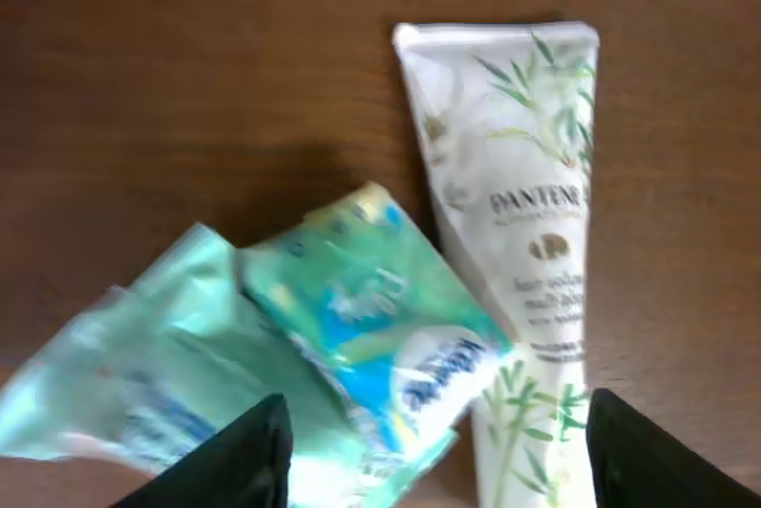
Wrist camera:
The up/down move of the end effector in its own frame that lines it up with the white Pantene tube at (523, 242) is 1.0 cm up.
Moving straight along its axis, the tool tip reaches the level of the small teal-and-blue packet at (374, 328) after 3.5 cm.
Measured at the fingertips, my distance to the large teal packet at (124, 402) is 8.5 cm.
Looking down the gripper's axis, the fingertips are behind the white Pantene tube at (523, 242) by 6.7 cm.
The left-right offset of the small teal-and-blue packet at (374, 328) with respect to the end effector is 1.8 cm left.
